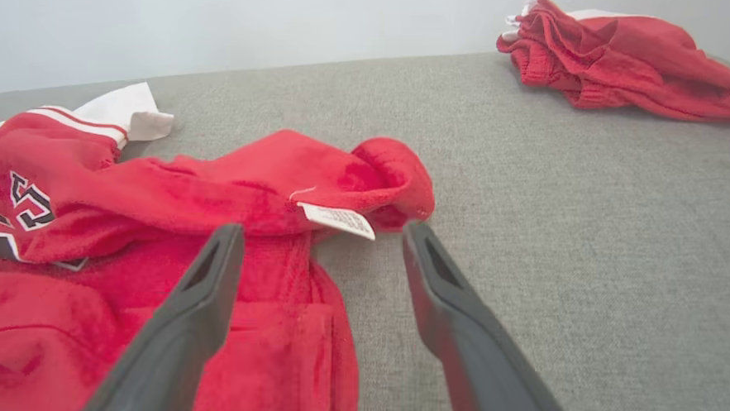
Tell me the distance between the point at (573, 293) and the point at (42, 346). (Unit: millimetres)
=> 237 mm
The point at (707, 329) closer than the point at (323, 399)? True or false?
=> false
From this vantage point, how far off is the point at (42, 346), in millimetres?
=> 160 mm
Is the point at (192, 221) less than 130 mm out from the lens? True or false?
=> false
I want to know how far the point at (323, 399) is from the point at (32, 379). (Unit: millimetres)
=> 128 mm
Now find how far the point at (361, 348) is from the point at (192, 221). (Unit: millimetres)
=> 100 mm
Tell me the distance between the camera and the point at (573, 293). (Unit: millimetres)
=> 187 mm
